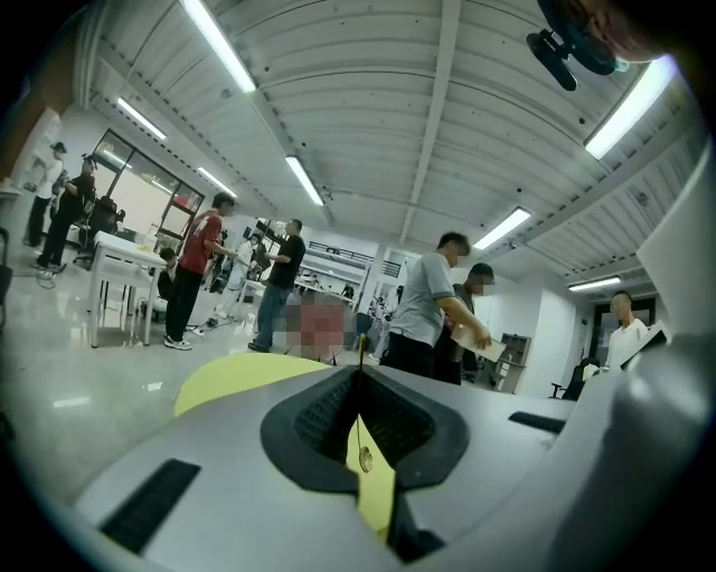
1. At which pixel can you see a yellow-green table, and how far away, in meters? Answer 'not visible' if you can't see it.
235,381, 0.35 m
